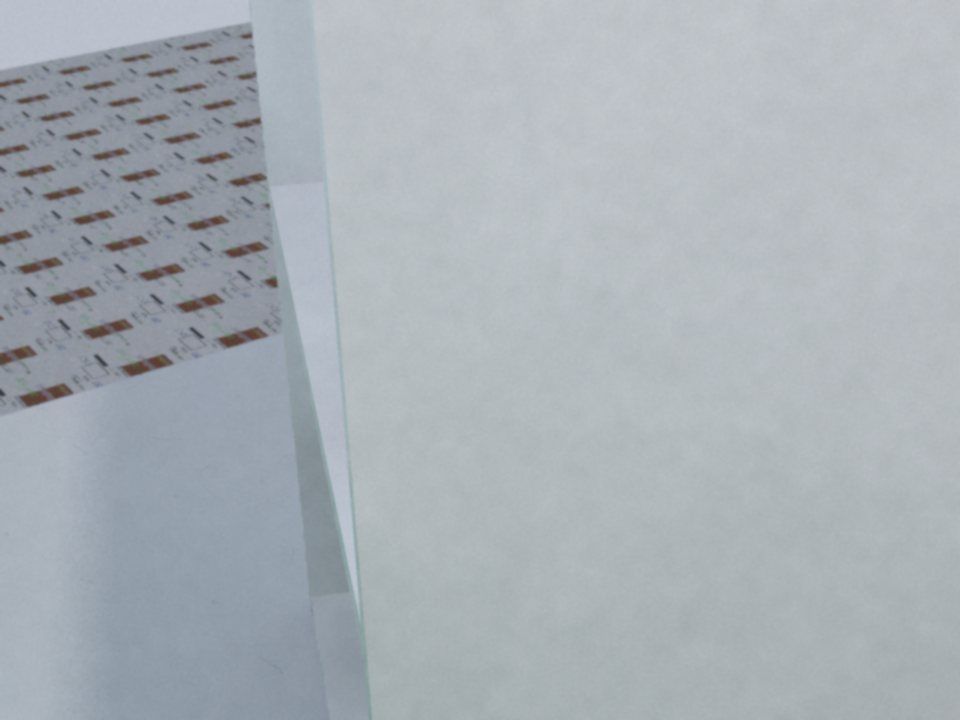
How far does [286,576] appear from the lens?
3.710 feet

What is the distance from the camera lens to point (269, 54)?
91.3 cm

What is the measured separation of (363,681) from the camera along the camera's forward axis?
1.00 metres

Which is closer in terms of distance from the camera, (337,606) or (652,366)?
(652,366)

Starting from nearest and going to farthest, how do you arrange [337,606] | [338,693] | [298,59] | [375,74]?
[375,74]
[298,59]
[338,693]
[337,606]

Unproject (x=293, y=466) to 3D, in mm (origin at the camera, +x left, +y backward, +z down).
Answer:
(147, -1267, 84)

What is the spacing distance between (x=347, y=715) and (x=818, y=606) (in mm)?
470

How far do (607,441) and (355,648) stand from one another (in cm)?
54.9

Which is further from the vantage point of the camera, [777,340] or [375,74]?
[777,340]

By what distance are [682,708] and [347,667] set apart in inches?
18.53

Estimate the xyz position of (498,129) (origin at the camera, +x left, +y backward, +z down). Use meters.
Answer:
(-0.005, -0.463, -0.066)

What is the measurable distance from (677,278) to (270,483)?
791 millimetres

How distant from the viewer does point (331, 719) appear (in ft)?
3.17

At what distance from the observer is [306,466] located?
1035mm

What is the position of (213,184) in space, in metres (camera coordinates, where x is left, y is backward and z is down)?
(0.656, -3.963, -0.432)

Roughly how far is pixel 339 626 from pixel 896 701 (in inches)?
20.59

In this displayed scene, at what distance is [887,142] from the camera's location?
1.602ft

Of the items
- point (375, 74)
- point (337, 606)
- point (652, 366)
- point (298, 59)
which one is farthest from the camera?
point (337, 606)

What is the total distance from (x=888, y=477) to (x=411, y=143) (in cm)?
20.6

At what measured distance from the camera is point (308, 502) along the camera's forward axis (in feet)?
3.44

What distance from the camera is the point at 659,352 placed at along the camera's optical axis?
0.51 metres

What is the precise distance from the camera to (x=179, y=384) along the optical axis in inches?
55.09

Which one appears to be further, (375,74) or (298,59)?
(298,59)
